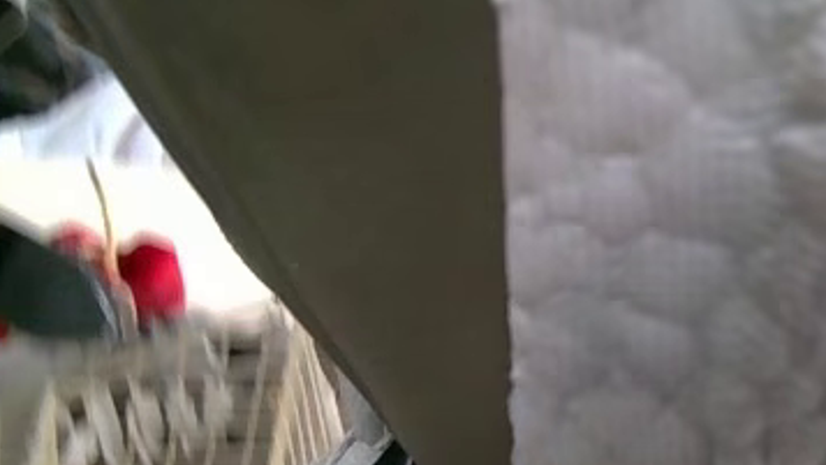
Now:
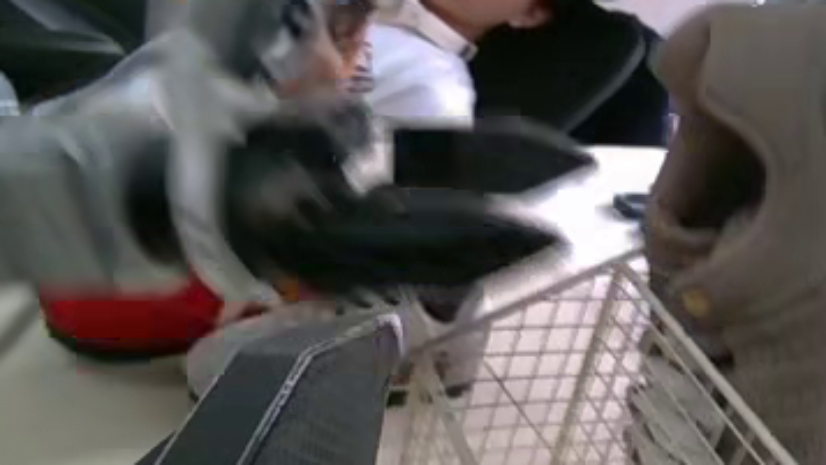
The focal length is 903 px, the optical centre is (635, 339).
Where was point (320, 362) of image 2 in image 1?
on the gripper
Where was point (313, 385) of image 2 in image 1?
on the gripper
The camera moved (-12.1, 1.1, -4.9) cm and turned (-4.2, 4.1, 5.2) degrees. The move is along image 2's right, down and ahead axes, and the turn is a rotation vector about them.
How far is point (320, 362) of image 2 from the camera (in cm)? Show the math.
Match in image 1: it moves with the camera, so can't triangulate
Estimated depth ≈ 8.0 cm
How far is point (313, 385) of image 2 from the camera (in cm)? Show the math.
Match in image 1: it moves with the camera, so can't triangulate
Estimated depth ≈ 7.8 cm
